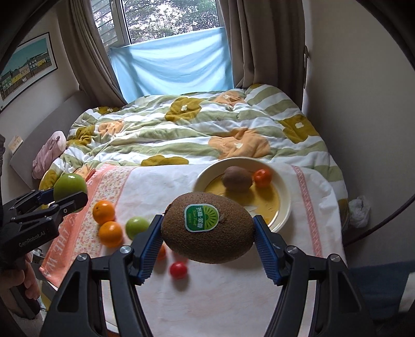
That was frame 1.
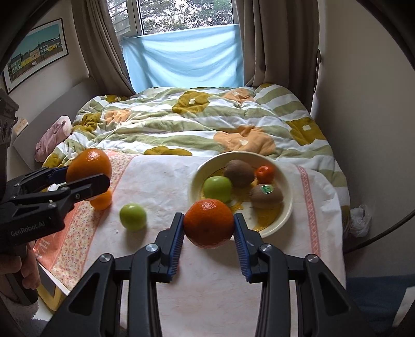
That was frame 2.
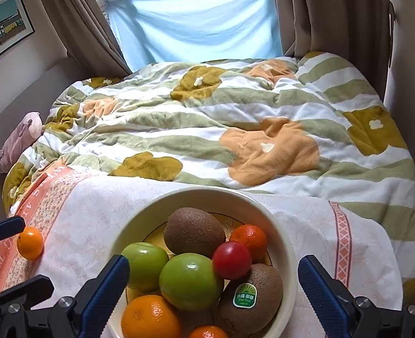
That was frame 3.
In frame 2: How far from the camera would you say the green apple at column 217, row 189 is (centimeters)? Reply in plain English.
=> Maybe 27.1 cm.
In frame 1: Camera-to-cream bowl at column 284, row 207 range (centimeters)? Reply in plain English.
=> It's about 27.4 cm away.
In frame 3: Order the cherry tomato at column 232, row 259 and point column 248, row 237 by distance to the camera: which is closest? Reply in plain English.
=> It's the cherry tomato at column 232, row 259.
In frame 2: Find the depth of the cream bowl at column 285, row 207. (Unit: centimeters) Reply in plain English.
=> 25.9 cm.
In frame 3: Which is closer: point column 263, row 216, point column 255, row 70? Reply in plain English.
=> Point column 263, row 216.
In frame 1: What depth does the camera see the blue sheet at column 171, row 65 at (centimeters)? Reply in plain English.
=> Roughly 116.5 cm.
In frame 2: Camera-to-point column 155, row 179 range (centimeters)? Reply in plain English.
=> Maybe 36.2 cm.
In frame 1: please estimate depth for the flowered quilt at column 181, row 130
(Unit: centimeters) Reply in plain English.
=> Approximately 82.2 cm.
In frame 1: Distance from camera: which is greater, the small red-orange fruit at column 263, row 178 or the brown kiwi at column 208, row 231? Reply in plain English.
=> I think the small red-orange fruit.
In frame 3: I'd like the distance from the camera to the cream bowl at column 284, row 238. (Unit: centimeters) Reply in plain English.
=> The depth is 17.1 cm.
